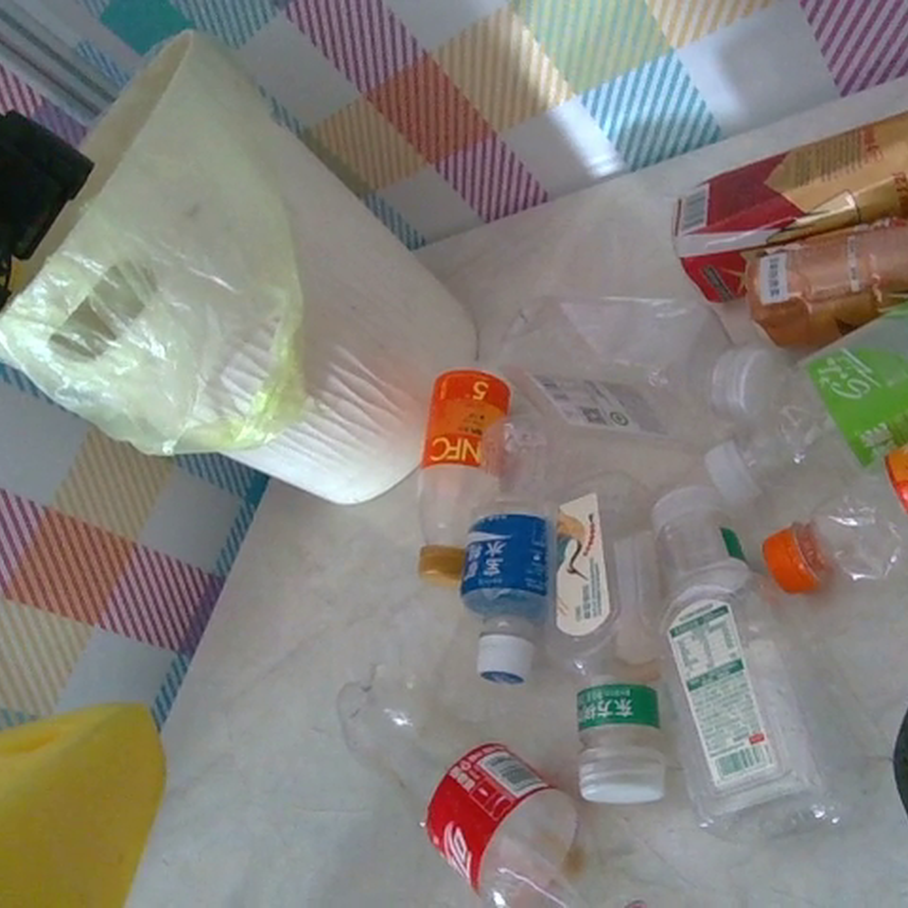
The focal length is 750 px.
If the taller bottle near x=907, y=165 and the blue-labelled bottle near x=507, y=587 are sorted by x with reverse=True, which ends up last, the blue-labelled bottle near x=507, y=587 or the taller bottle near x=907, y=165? the blue-labelled bottle
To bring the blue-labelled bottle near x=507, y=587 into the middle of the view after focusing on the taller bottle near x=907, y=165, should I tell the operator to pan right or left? left
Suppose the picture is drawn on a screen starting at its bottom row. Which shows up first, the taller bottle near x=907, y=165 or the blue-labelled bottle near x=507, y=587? the blue-labelled bottle
